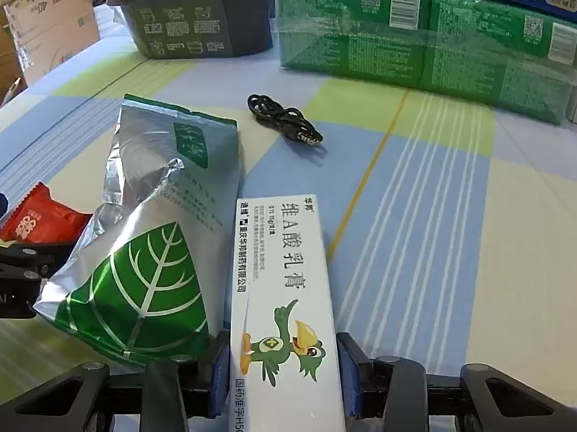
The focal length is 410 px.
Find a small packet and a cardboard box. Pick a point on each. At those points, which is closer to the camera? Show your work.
Small packet: pixel (40, 221), depth ≈ 20.3 cm
Cardboard box: pixel (285, 379), depth ≈ 13.3 cm
Comparison: 13.3 < 20.3
Closer: cardboard box
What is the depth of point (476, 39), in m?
0.258
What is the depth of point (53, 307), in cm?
13.8
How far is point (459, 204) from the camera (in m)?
0.222
